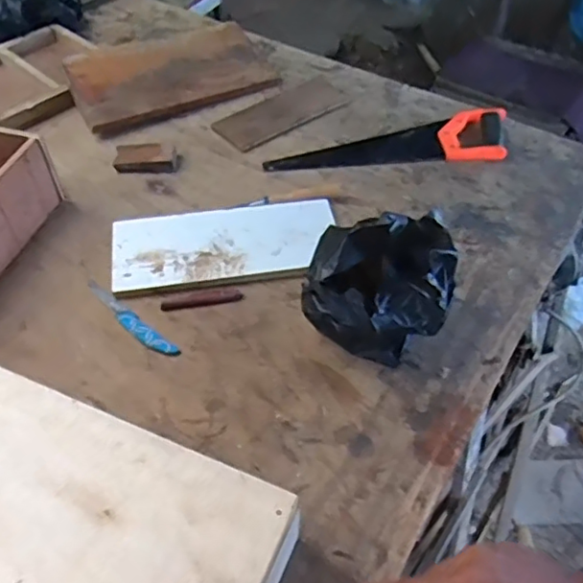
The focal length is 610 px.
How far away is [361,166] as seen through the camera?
101.4cm

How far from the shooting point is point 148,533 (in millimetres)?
514

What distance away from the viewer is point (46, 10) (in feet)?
3.991

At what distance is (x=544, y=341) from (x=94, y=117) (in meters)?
0.935

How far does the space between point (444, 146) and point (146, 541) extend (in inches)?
31.22

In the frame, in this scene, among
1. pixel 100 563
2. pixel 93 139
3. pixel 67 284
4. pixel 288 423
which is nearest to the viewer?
pixel 100 563

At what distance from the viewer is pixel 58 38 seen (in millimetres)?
1222

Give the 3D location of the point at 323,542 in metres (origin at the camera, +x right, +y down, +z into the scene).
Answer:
(0.032, 0.253, 0.616)

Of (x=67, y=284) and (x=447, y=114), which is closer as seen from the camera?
(x=67, y=284)

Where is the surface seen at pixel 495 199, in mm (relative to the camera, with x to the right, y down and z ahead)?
(322, -145, 964)

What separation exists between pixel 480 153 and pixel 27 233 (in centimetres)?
72.4

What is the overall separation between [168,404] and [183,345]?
0.272 feet

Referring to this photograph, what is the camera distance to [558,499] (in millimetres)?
1453

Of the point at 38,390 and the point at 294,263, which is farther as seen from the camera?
the point at 294,263

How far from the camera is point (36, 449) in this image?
56.1cm

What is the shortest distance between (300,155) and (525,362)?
2.407 ft

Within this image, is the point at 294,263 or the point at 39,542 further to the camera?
the point at 294,263

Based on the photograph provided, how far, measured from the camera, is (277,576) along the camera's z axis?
58.2cm

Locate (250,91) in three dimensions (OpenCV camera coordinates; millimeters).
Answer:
(-78, -381, 1163)

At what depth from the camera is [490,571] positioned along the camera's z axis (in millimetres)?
391

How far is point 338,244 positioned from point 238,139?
0.468m

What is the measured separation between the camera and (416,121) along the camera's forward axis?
112.3 centimetres

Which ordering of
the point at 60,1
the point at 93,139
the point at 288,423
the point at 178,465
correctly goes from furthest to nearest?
the point at 60,1, the point at 93,139, the point at 288,423, the point at 178,465
